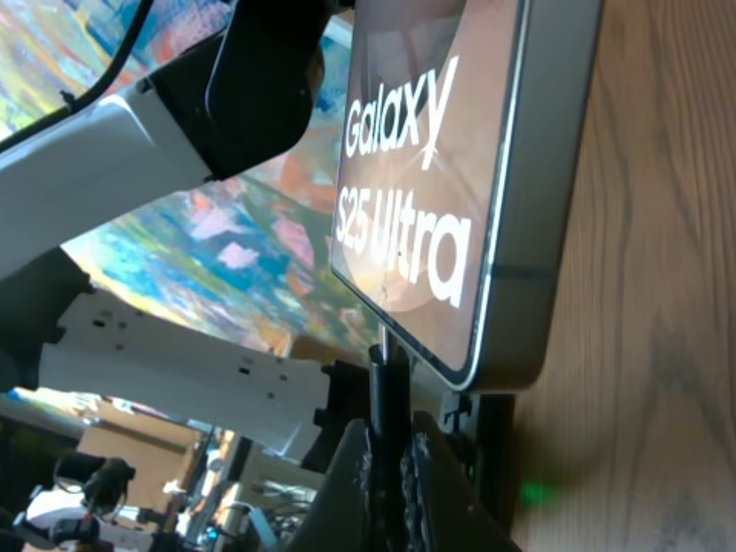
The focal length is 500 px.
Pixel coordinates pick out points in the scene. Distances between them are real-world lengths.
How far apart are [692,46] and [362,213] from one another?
0.458 metres

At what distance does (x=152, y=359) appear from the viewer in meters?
0.348

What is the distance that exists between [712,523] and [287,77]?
1.008 feet

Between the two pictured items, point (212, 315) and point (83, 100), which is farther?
point (212, 315)

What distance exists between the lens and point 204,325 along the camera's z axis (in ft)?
6.096

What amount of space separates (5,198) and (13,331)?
9.5 cm

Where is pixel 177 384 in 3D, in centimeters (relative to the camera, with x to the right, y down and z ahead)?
(-13.4, 7.6, 35.1)

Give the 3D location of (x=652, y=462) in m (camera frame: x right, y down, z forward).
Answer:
(0.174, 0.114, 0.299)

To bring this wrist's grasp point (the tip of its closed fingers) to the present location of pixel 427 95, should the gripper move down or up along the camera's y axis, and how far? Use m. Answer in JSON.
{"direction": "up", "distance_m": 0.060}

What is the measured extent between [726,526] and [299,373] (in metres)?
0.278

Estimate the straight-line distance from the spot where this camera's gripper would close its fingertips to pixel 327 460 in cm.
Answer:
30.1

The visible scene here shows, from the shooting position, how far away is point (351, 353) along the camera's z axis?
5.676ft

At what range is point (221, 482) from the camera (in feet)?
4.763

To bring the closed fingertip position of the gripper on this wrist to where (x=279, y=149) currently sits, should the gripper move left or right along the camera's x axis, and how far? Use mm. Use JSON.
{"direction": "left", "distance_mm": 43}

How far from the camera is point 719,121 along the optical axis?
1.163ft

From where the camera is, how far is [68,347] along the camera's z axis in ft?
1.080

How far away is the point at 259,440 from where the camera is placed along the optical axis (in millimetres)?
377

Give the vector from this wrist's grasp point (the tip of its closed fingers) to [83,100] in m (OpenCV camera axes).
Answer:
(-0.151, -0.127, 0.167)

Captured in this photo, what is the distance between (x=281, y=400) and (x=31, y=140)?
22.7 centimetres

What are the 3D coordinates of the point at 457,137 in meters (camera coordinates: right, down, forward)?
(0.011, -0.017, 0.060)

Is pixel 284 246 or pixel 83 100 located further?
pixel 284 246

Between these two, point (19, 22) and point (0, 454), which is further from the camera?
point (0, 454)

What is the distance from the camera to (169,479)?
354.3 cm

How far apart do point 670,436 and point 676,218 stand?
0.158 m

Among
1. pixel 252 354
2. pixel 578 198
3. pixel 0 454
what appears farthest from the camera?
pixel 0 454

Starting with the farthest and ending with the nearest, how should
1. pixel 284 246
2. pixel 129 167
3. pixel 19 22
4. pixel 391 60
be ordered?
pixel 284 246 → pixel 19 22 → pixel 129 167 → pixel 391 60

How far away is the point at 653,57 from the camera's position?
460 millimetres
